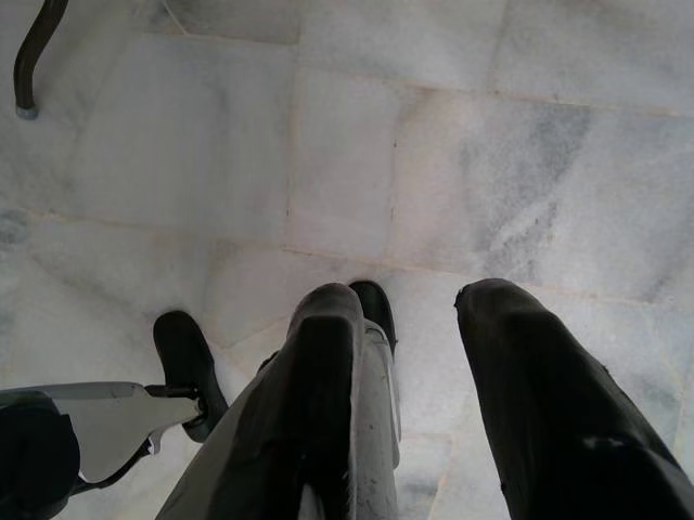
<question>Quick check: how far is pixel x=215, y=274 from the tiled floor at x=434, y=130 in cm? Just the number.</question>
<answer>38.3</answer>
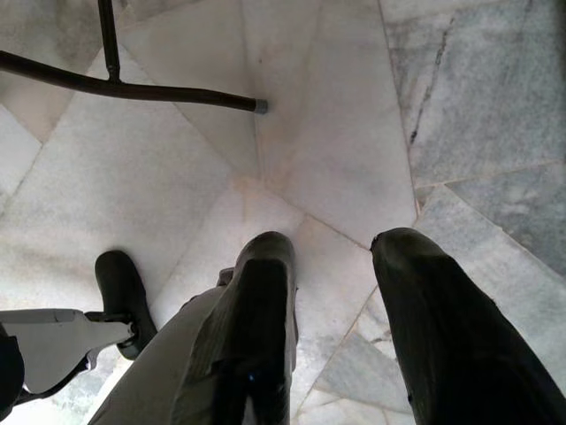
<question>Quick check: how far is pixel x=372, y=160 from the thin metal leg at x=133, y=88 in cm? Just the number.</question>
<answer>39.6</answer>
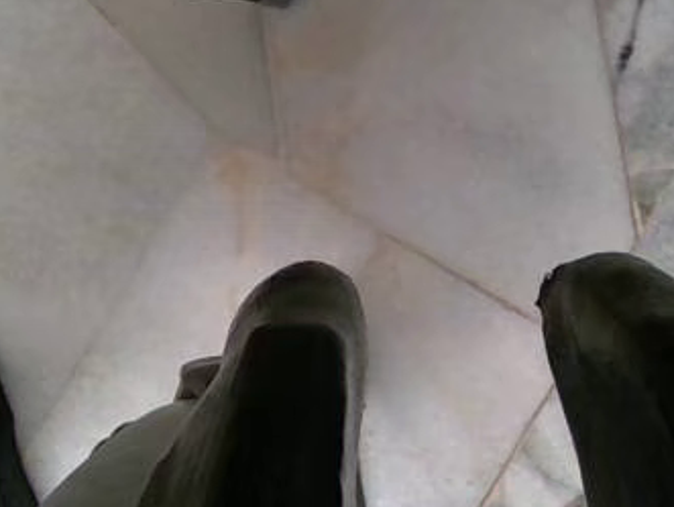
<question>Quick check: how far is pixel x=396, y=286 from pixel x=565, y=277 in cm? Just the number.</question>
<answer>53.6</answer>
